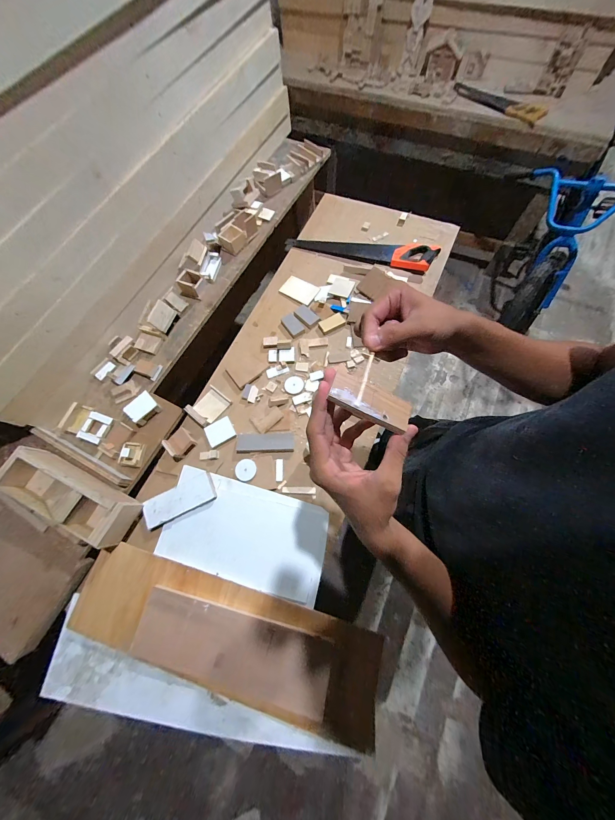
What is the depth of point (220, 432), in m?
0.76
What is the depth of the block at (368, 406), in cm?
26.1
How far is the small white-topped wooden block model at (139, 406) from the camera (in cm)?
77.8
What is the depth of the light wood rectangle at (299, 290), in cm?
92.0
